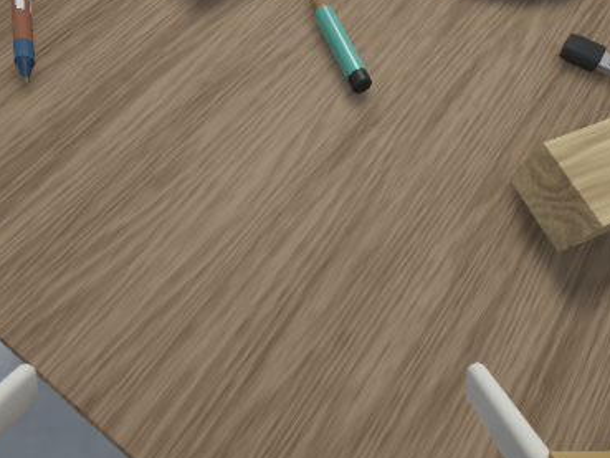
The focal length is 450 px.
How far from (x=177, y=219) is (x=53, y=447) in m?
0.831

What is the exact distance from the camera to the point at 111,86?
250 millimetres

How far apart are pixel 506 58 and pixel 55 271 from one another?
0.274 m

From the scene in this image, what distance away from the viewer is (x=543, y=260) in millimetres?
223

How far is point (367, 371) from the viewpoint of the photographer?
20.0cm

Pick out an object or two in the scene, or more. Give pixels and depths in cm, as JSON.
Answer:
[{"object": "block", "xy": [592, 182], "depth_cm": 20.1}, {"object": "plug", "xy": [589, 55], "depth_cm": 26.3}, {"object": "marker", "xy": [339, 43], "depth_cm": 25.5}, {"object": "pen", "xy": [22, 19], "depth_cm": 25.2}]

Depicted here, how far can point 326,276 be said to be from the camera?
8.46 inches

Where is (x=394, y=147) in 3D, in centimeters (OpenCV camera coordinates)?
(4.8, -4.4, 24.3)

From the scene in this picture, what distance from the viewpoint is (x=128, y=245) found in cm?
21.6

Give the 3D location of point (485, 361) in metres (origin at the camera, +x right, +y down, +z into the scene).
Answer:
(0.080, 0.059, 0.204)

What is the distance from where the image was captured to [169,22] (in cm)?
26.9

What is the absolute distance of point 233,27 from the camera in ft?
0.886

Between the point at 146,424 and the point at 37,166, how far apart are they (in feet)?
0.456

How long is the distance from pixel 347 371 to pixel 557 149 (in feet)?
0.454

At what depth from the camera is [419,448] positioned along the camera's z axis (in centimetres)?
19.0
